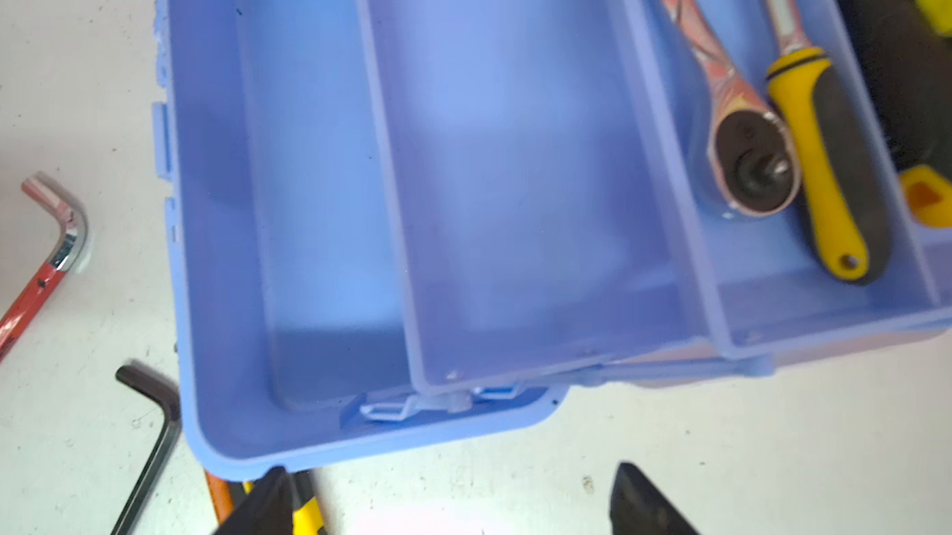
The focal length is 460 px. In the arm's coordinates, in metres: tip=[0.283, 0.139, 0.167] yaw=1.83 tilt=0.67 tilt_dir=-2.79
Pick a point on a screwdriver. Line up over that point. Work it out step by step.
Screwdriver: at (937, 123)
Spot straight below the gripper: (454, 418)
Offset right in the image ≈ 0.139 m
Offset up in the image ≈ 0.083 m
Image right, in the arm's axes = (cos(yaw), sin(yaw)) = (cos(1.83), sin(1.83)) = (-0.256, 0.967)
Image up, in the arm's axes = (-sin(yaw), cos(yaw)) = (-0.967, -0.256)
Move = offset right × image right + offset up × image up = 0.139 × (-0.256, 0.967) + 0.083 × (-0.967, -0.256) = (-0.116, 0.113) m
New position = tip + move = (0.283, 0.139) + (-0.116, 0.113) = (0.167, 0.252) m
Distance to move = √((-0.116)² + 0.113²) = 0.162 m
Lined up before moving (within 0.02 m)? 0.162 ≥ 0.02, so no
